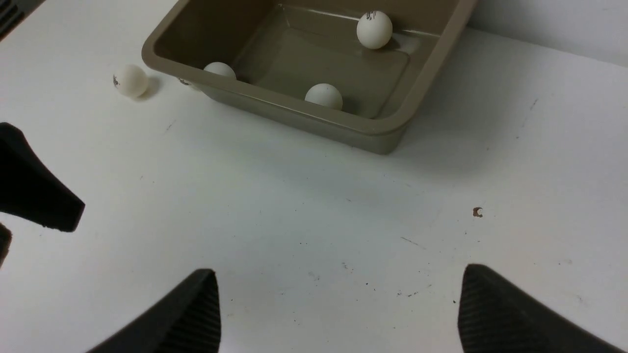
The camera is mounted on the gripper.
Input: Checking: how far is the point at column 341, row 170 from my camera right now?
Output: 45.7 centimeters
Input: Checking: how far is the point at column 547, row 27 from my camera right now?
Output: 46.7 centimeters
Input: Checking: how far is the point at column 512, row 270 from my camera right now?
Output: 37.1 centimeters
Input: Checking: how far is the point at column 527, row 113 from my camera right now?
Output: 44.3 centimeters
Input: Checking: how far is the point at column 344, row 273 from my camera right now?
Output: 40.1 centimeters
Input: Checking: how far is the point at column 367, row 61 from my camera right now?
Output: 51.8 centimeters
